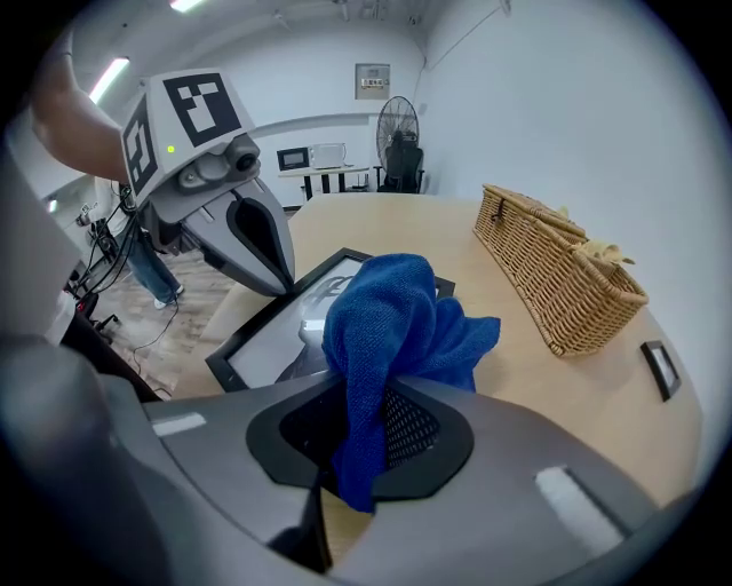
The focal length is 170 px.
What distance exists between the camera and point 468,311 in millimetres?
163

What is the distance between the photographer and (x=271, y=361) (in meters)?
0.12

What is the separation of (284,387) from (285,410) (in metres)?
0.02

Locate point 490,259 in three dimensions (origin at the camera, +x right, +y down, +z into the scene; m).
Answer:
(0.198, -0.045, 0.245)

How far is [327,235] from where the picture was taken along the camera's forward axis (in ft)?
0.96

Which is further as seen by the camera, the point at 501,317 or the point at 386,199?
the point at 386,199

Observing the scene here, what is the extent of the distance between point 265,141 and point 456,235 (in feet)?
10.42

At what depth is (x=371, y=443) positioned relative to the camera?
0.267 feet

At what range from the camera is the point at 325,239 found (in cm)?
28.2

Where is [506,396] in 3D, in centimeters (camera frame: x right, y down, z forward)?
(10.6, 8.4, 9.8)

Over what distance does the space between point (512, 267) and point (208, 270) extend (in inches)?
90.27

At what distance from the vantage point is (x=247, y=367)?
108mm

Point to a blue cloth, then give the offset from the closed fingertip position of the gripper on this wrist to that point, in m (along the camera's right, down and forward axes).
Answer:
(389, 316), offset (0.019, -0.036, -0.011)

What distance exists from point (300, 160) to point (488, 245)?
2123 millimetres

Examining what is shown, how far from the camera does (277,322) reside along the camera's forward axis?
142mm

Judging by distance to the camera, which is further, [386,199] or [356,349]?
[386,199]

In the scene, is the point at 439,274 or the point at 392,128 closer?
the point at 439,274

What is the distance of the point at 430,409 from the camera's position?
6.0 cm
